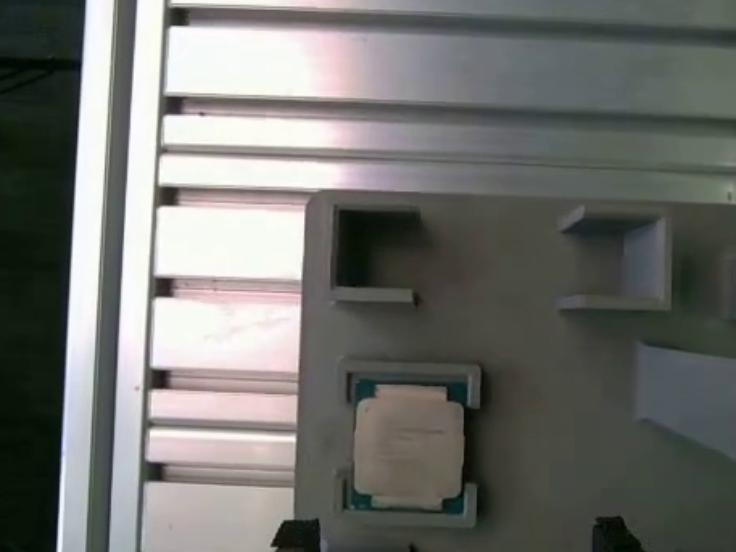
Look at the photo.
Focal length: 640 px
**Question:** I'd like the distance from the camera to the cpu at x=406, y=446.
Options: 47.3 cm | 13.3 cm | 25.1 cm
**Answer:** 25.1 cm

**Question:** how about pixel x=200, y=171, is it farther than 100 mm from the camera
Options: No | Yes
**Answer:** Yes

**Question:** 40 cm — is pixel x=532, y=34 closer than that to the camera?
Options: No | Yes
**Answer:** Yes

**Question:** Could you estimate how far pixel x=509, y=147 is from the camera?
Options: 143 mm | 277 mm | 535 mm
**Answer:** 277 mm

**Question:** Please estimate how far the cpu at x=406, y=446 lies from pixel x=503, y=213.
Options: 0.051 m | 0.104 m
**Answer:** 0.104 m

